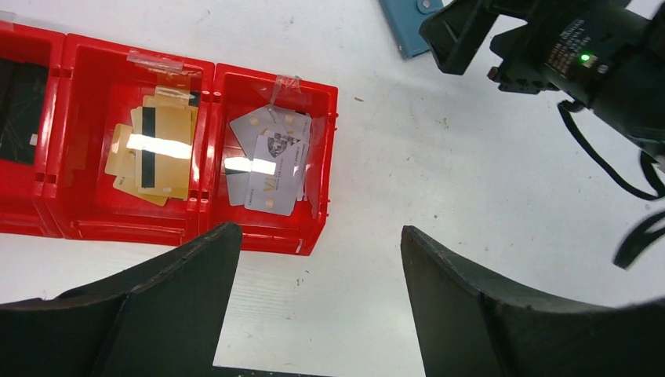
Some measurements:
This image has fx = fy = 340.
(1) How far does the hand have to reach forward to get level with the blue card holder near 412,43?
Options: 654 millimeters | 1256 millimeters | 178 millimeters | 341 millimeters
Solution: 341 millimeters
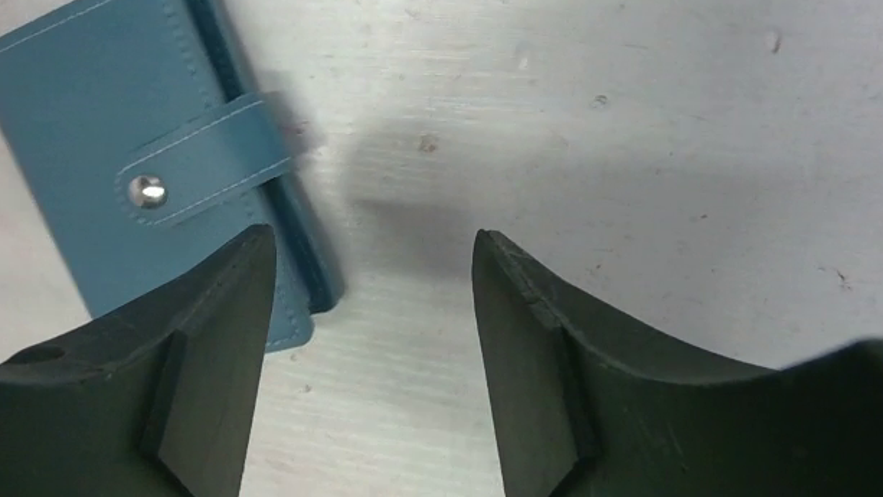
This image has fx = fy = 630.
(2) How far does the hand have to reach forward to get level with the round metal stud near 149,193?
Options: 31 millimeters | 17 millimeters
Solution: 17 millimeters
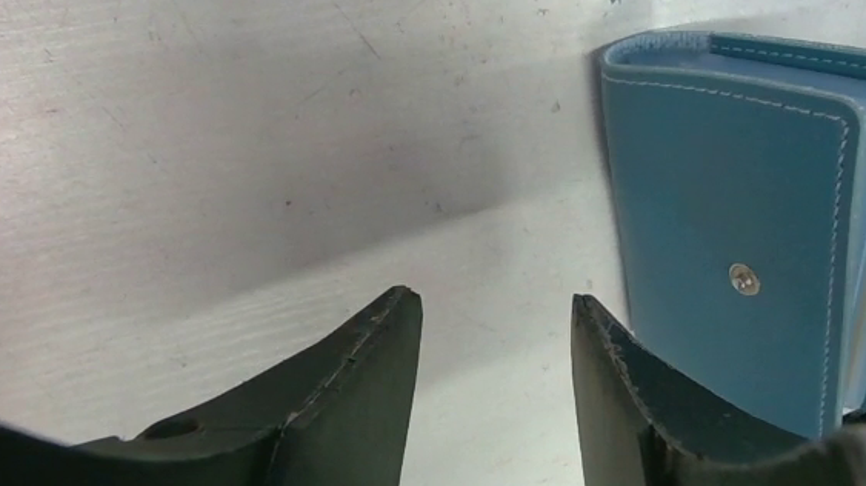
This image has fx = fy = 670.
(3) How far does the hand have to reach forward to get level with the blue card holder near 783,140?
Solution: 19 millimeters
